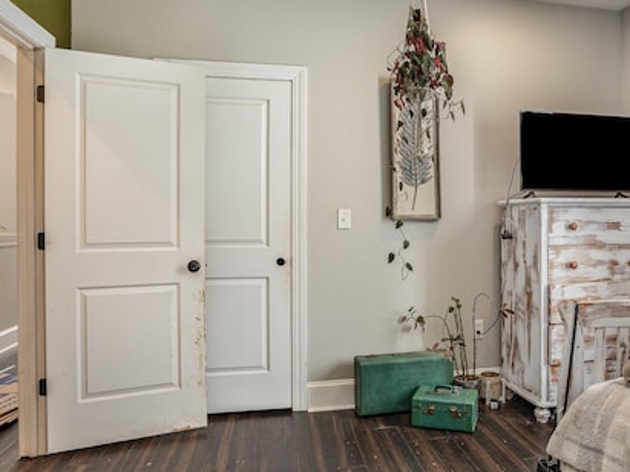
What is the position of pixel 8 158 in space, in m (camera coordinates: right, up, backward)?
(-2.68, 0.69, -4.68)

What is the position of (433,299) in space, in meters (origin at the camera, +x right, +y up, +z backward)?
(0.76, -0.41, -3.02)

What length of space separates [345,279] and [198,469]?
4.13 feet

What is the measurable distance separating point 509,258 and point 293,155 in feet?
4.85

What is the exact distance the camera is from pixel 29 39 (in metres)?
2.40

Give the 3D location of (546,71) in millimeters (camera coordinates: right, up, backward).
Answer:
(1563, 1115, -3044)

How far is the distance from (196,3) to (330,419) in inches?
99.4

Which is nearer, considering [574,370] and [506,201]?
[574,370]

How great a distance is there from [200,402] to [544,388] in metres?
1.90

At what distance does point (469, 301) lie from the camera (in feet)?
9.97

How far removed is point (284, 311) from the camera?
2.93 meters

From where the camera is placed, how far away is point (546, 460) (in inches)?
61.6

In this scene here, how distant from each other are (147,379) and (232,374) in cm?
46

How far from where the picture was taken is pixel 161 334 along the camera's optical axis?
270cm

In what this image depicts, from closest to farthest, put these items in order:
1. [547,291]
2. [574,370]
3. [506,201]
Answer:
[574,370] < [547,291] < [506,201]

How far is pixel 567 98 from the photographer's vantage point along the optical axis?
3.06 m

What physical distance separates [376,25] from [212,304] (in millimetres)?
1959

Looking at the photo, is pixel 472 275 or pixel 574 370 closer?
pixel 574 370

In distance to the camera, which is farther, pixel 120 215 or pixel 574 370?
pixel 120 215

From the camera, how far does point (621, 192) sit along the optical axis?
2815 millimetres

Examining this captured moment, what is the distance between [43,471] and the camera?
2399 mm

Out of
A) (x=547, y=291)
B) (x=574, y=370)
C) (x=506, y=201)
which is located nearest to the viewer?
(x=574, y=370)

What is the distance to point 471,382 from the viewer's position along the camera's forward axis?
9.35 ft
